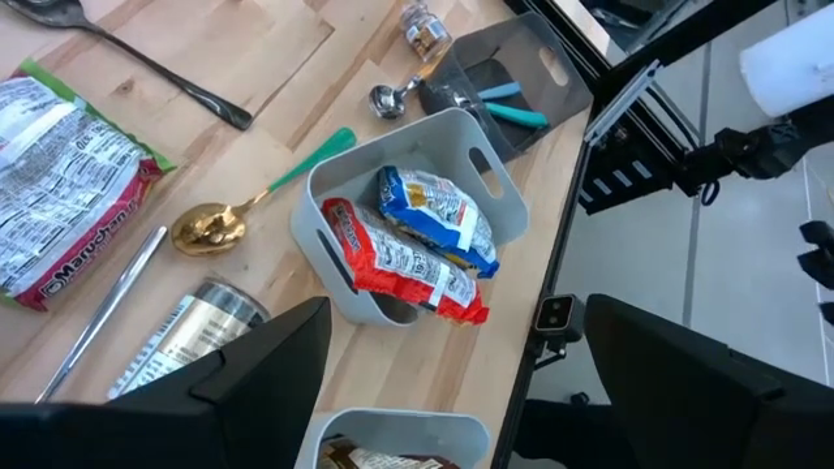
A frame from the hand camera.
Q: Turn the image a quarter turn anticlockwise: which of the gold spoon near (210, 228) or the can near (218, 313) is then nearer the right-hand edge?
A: The can.
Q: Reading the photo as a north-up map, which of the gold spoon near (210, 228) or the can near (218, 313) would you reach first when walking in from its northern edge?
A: The gold spoon.
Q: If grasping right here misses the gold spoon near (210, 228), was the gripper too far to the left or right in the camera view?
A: Right.
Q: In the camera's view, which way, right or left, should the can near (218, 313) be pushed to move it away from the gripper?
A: Left.
